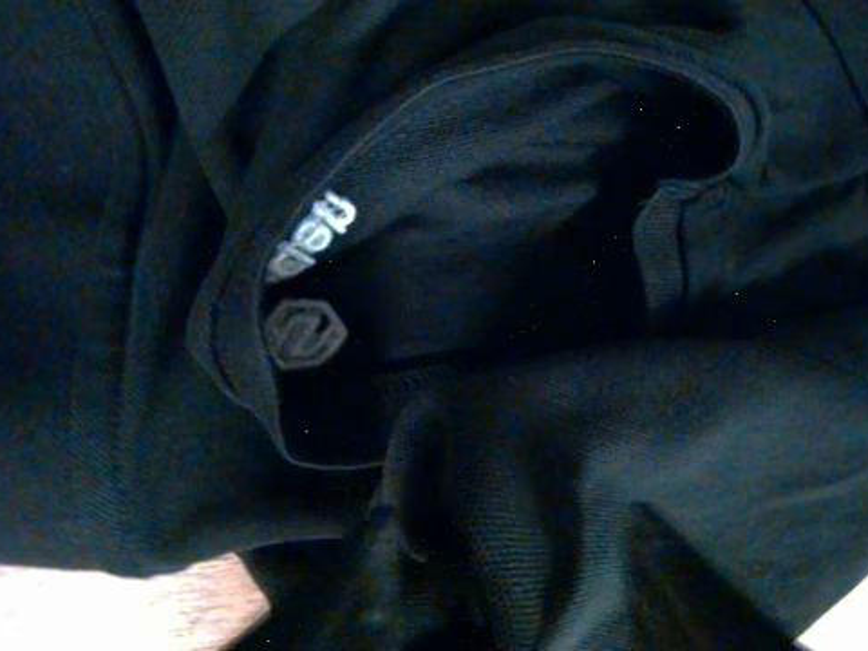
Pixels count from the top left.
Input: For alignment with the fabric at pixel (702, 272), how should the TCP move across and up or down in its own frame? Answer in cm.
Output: right 5 centimetres / up 2 centimetres
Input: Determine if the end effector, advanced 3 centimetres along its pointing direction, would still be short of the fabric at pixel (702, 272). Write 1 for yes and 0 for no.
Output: 1
